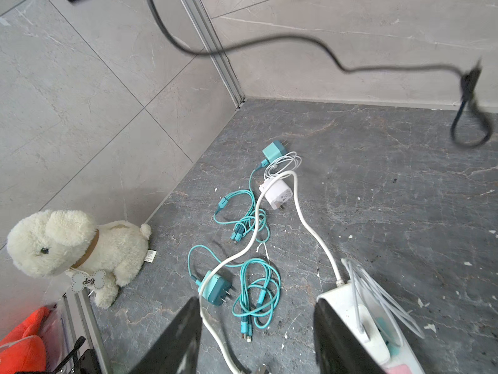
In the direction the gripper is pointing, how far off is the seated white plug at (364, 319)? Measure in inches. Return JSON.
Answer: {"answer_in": 3.3}
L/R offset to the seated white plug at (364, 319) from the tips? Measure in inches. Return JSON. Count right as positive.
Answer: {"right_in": 4.5}
